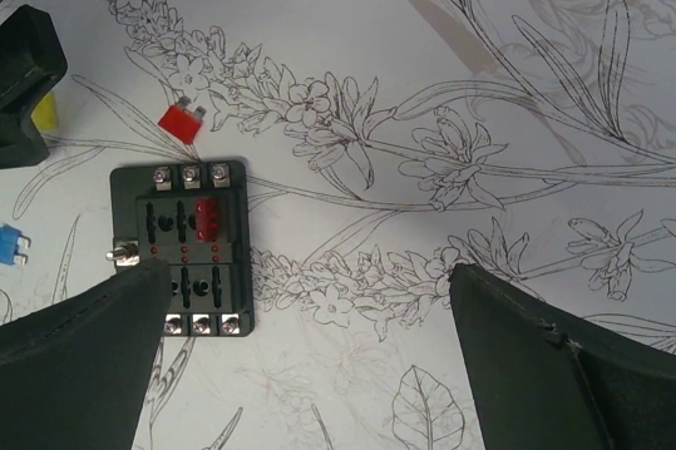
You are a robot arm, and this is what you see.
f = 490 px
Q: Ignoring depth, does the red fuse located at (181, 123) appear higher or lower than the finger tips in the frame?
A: higher
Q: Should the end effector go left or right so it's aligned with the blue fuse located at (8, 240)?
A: left
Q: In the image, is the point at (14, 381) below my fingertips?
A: yes
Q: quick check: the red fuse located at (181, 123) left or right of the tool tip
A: left
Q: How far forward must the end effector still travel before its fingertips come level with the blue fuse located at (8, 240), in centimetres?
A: 8
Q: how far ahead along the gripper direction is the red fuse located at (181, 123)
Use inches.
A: 4
